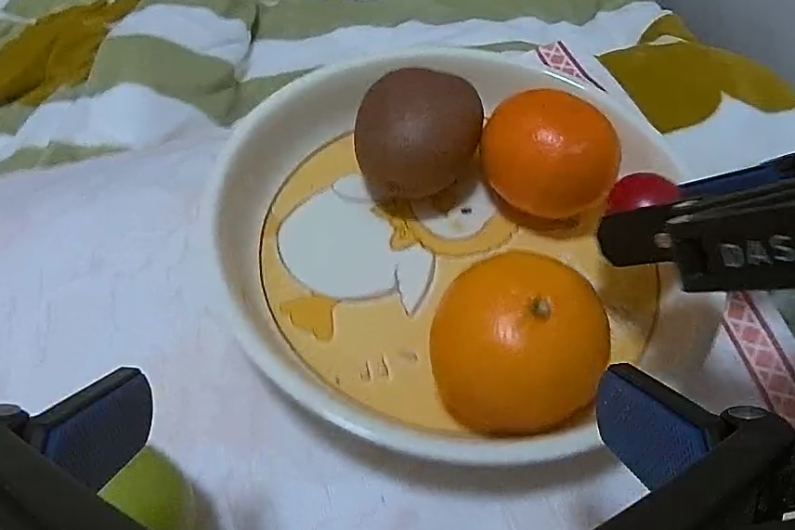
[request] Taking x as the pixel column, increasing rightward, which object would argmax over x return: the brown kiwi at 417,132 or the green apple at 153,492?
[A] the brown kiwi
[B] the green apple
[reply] A
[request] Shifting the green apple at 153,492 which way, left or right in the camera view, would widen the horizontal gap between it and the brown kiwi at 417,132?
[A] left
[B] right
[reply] A
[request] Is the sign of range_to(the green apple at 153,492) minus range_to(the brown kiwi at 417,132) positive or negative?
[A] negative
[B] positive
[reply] A
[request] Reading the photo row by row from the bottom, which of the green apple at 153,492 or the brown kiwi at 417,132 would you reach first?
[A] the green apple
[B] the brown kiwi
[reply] A
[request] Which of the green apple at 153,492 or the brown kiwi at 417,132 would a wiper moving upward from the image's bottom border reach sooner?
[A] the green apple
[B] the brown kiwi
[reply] A
